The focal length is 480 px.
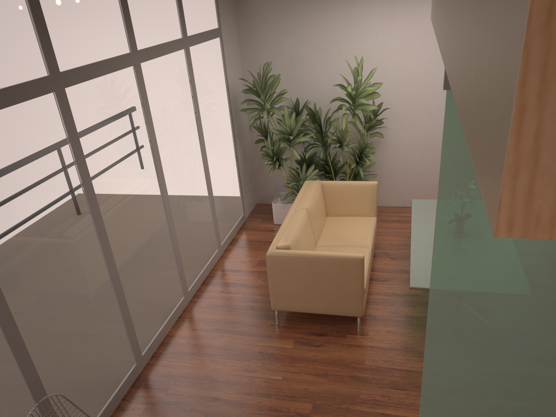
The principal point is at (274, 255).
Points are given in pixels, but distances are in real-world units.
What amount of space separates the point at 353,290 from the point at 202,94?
2.69 m

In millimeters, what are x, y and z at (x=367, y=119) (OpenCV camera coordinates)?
(1139, -1665, 5874)

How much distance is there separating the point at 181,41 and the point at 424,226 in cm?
304

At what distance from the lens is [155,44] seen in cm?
418

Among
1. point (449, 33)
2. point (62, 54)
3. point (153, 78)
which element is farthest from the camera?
point (153, 78)

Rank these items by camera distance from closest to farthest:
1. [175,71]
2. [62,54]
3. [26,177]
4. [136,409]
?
[26,177] → [62,54] → [136,409] → [175,71]

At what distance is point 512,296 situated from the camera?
1632mm

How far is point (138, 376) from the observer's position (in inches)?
164

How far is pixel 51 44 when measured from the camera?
2.97m

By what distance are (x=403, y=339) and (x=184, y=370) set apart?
1.97 meters

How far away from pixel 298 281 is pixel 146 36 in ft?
8.11

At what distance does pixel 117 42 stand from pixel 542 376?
355cm

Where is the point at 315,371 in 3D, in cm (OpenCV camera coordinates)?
(35, 98, 404)

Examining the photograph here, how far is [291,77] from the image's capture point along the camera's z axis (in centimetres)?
624

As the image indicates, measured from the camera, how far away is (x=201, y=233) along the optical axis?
17.5 feet

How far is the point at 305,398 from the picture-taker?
3783mm

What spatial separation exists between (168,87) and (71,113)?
4.76ft

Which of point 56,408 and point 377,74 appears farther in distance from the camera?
point 377,74

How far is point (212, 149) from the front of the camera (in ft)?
18.1

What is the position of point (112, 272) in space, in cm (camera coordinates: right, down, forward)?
(-126, 14, 372)

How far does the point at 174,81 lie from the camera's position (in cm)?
455

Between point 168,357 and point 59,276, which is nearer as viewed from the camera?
point 59,276

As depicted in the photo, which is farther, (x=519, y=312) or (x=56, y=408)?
(x=56, y=408)
